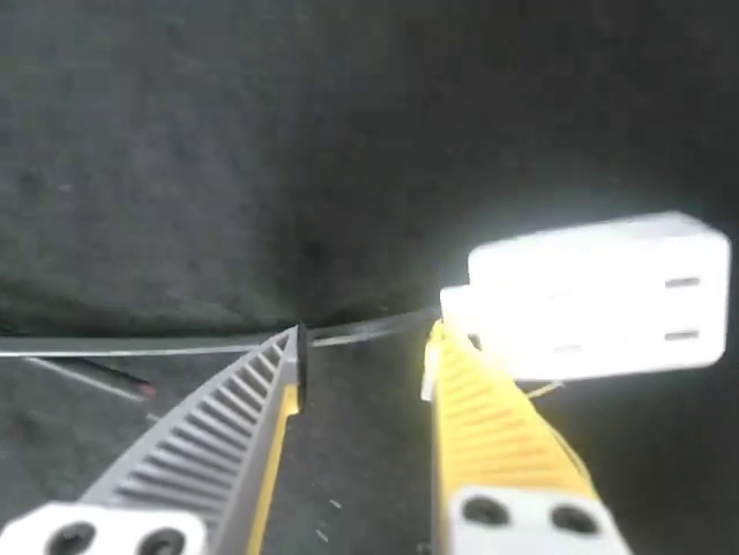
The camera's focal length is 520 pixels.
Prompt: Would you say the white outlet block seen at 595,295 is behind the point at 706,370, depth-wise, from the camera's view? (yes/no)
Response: no

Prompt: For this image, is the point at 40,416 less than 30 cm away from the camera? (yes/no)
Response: yes

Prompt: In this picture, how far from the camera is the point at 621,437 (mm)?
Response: about 142 mm

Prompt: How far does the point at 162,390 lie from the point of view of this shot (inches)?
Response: about 5.3 in

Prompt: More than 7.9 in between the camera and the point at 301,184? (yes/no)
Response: no

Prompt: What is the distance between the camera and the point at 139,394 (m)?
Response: about 0.136 m

